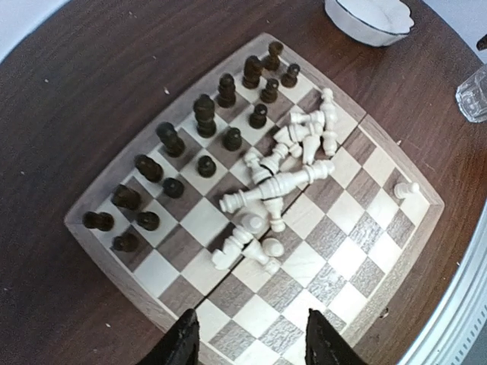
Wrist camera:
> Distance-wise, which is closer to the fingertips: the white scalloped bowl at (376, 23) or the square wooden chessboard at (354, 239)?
the square wooden chessboard
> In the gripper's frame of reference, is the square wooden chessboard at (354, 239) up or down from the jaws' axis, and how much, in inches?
down by 1.8 in
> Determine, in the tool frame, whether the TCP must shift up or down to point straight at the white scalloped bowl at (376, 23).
up
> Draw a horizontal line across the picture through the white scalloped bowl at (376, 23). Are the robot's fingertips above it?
no
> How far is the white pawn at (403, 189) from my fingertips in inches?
about 7.9 in
